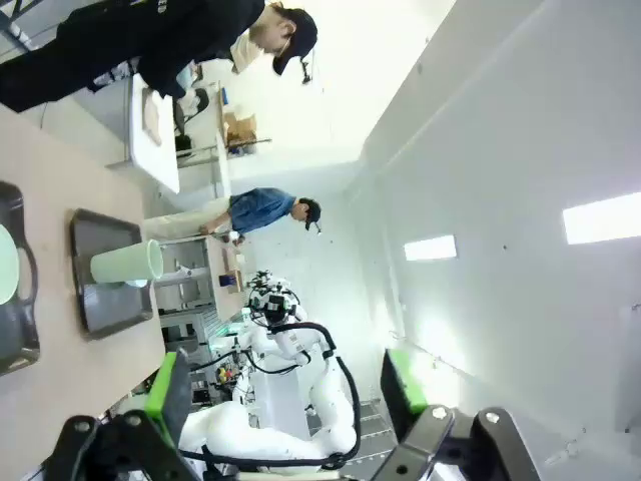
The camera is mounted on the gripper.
What margin of depth does the spot at (309, 252) have over the spot at (498, 327)?
(1) 2.99 m
(2) 5.63 m
=> (1)
What's the spatial distance between the spot at (99, 192) and the spot at (452, 356)?
(1) 2.91 m
(2) 4.37 m
(3) 1.29 m
(4) 1.94 m
=> (1)
What is the depth value of the spot at (291, 403)?
(1) 5.91 m
(2) 2.72 m
=> (2)
depth of the spot at (452, 356) relative to the spot at (532, 100), how much more
(1) 2.49 m
(2) 1.28 m
=> (2)
depth of the spot at (99, 192)
(1) 0.82 m
(2) 1.34 m
=> (1)
For the log: distance between the spot at (559, 271) and the spot at (291, 403)?
(1) 10.11 m
(2) 4.66 m
(3) 2.15 m
=> (3)
Say the depth of the spot at (559, 271).
(1) 2.55 m
(2) 1.01 m
(3) 0.63 m
(4) 1.60 m
=> (4)
